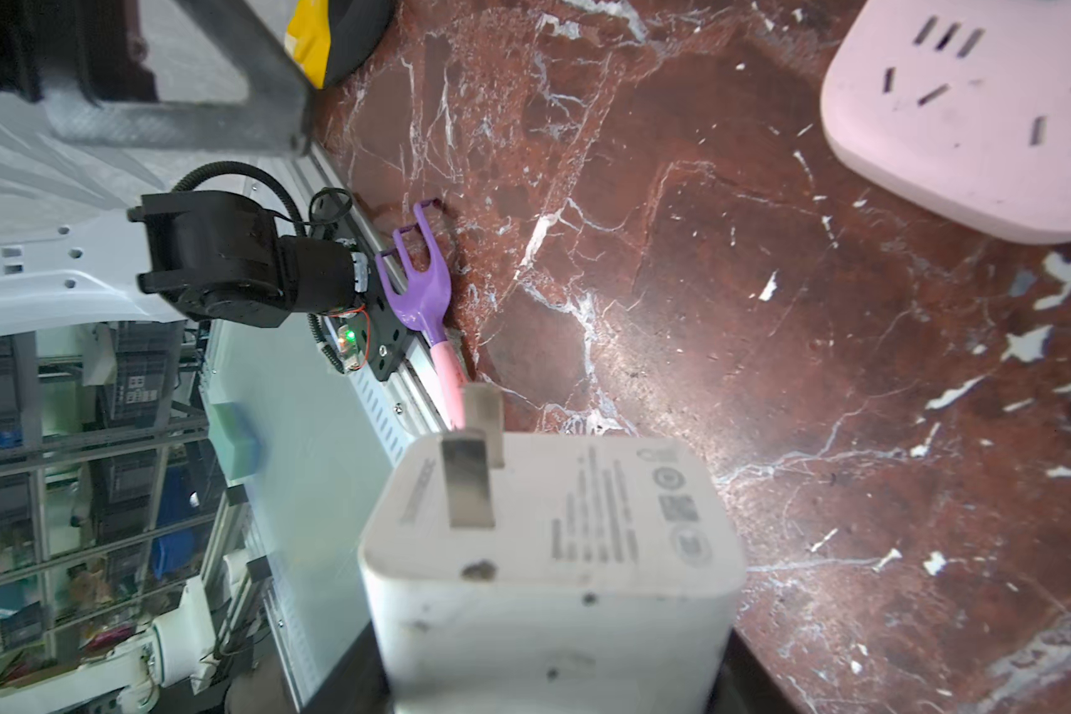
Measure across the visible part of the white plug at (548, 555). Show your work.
True size ≈ 5.3 cm
Endpoints: (357, 555), (744, 555)
Size in pixels = 744 - 357 = 387 px
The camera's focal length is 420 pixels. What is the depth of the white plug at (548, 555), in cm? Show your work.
Depth = focal length × true size / size in pixels = 420 × 5.3 / 387 = 5.8 cm
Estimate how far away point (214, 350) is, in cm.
72.9
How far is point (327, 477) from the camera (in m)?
0.487
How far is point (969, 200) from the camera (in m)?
0.132
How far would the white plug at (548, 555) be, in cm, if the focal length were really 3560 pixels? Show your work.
Depth = focal length × true size / size in pixels = 3560 × 5.3 / 387 = 48.8 cm
